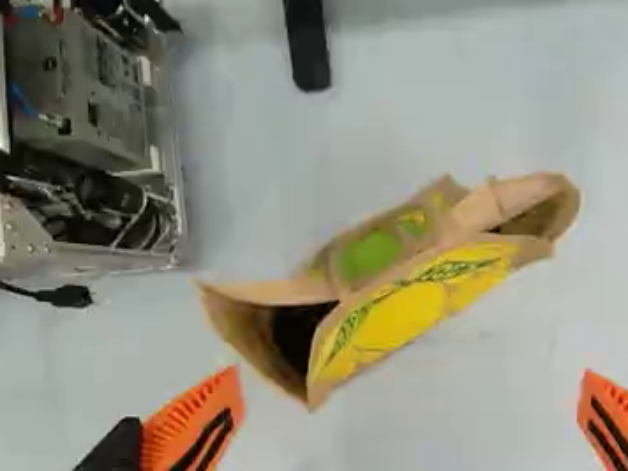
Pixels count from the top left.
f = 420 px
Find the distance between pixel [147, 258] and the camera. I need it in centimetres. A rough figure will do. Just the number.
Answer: 69
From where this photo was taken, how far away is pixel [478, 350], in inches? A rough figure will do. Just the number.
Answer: 29
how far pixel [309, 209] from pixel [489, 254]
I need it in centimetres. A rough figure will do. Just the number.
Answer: 39
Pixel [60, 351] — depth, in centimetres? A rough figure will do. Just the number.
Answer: 91
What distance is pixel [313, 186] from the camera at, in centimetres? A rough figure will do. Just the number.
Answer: 83
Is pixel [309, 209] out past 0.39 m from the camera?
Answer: yes
